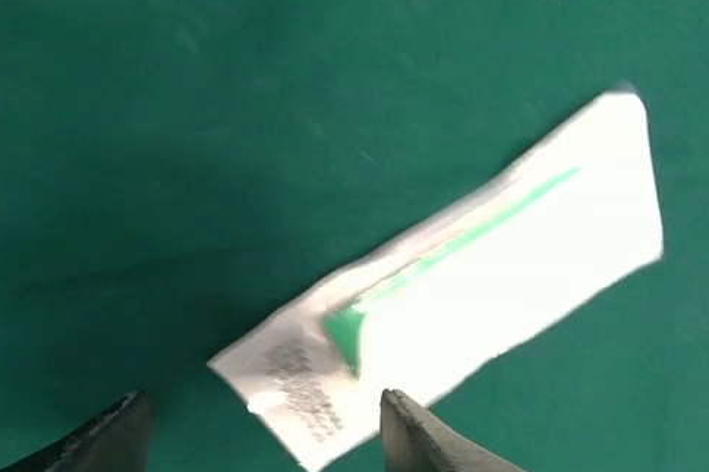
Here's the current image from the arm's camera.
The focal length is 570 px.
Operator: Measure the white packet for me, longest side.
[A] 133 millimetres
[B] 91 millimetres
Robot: [A] 133 millimetres
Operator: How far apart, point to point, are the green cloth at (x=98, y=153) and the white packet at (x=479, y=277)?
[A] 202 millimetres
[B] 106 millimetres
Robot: [B] 106 millimetres
